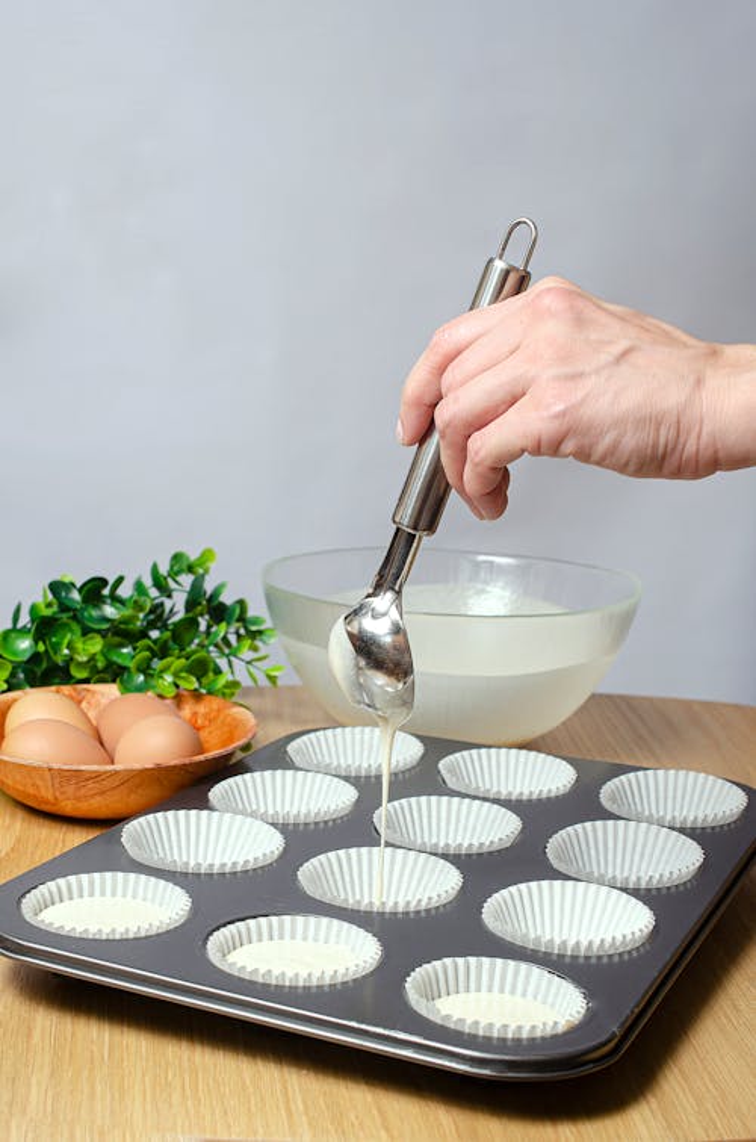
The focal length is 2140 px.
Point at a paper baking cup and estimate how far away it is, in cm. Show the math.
Position in the image: (495, 997)
Edge pixels: (404, 985), (587, 1009)
Apparent size = √((587 - 404)² + (1009 - 985)²) = 185 px
Real size ≈ 7.2 cm
Distance from the camera = focal length × real size / apparent size = 2140 × 7.2 / 185 = 83.3 cm
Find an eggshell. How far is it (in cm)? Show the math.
Position in the image: (158, 741)
Edge pixels: (115, 749), (198, 734)
Apparent size = √((198 - 115)² + (749 - 734)²) = 84 px
Real size ≈ 4.1 cm
Distance from the camera = focal length × real size / apparent size = 2140 × 4.1 / 84 = 104.5 cm
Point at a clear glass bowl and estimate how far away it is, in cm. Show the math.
Position in the image: (466, 634)
Edge pixels: (269, 613), (617, 649)
Apparent size = √((617 - 269)² + (649 - 613)²) = 350 px
Real size ≈ 18.7 cm
Distance from the camera = focal length × real size / apparent size = 2140 × 18.7 / 350 = 114.3 cm
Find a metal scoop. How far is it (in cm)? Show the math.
Position in the image: (415, 518)
Edge pixels: (356, 704), (519, 218)
Apparent size = √((519 - 356)² + (704 - 218)²) = 513 px
Real size ≈ 22.6 cm
Distance from the camera = focal length × real size / apparent size = 2140 × 22.6 / 513 = 94.3 cm
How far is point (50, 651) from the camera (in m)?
1.156
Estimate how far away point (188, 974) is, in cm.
81.8
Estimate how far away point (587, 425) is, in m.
0.888
